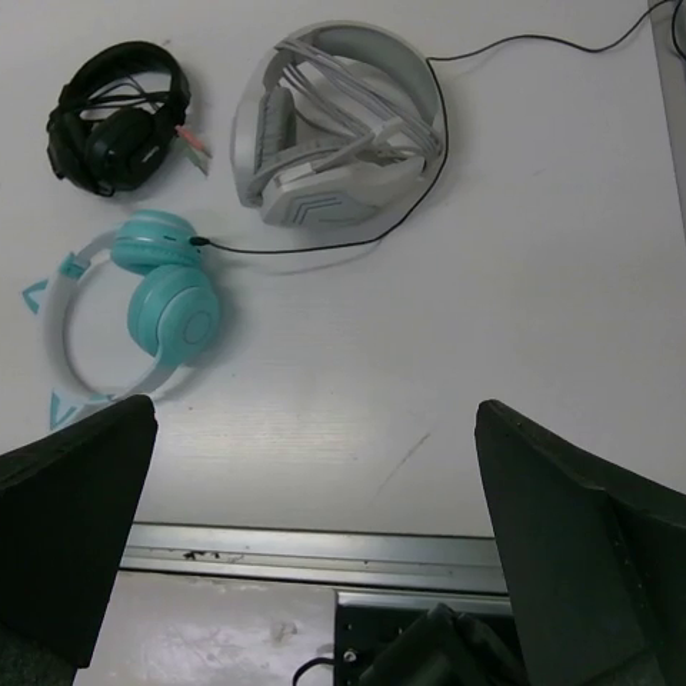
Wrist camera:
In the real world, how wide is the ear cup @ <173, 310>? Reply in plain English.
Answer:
The physical width of the ear cup @ <173, 310> comes out to 8.6cm.
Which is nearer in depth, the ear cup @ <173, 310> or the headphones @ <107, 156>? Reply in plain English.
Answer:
Of the ear cup @ <173, 310> and the headphones @ <107, 156>, the lower depth value goes to the ear cup.
